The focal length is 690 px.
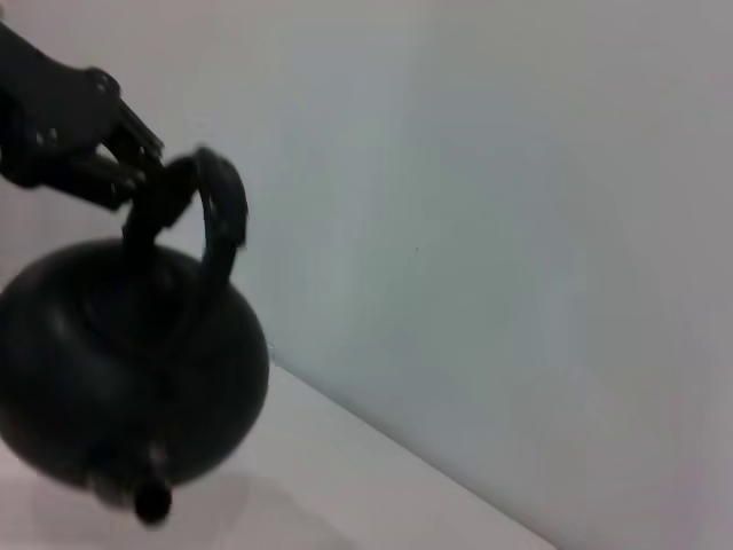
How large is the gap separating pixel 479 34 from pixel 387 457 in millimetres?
308

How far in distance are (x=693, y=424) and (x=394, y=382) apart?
9.06 inches

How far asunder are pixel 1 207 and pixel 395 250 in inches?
35.97

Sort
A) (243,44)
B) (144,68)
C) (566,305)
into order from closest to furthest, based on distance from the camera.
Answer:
1. (566,305)
2. (243,44)
3. (144,68)

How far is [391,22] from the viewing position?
1.622ft

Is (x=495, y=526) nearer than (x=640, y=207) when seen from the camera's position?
No

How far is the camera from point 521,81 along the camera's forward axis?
1.404 feet

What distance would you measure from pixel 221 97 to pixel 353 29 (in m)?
0.19

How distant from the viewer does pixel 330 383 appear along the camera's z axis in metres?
0.61

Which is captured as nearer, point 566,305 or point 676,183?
point 676,183

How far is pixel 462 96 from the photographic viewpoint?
18.14 inches

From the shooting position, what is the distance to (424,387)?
0.53 metres

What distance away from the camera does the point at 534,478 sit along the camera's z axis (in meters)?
0.47

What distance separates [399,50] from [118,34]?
431mm

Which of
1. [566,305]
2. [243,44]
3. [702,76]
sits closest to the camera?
[702,76]

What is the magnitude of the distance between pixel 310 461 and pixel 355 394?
0.299 feet

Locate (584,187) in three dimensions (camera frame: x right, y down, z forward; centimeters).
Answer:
(12.3, -5.2, 40.8)

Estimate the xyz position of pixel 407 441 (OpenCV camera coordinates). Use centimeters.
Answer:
(2.6, 13.1, 54.9)

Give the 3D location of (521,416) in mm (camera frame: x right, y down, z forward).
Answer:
(99, 94, 466)

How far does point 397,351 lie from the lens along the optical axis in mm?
543

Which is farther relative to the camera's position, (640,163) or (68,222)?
(68,222)

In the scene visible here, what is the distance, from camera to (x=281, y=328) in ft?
2.15

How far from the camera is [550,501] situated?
45.9 centimetres
